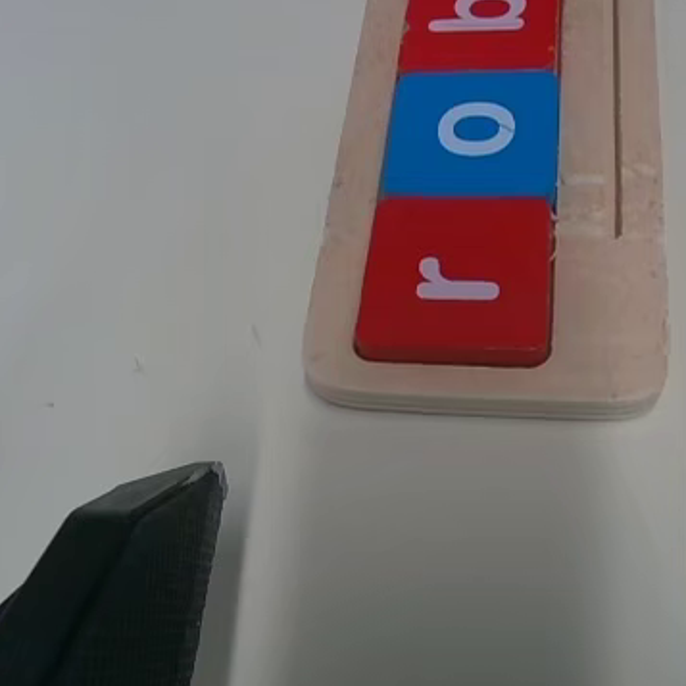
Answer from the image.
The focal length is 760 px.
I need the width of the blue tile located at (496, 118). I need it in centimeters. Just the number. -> 3.1
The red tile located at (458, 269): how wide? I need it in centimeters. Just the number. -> 3.1
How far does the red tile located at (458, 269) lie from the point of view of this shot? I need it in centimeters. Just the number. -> 12.7
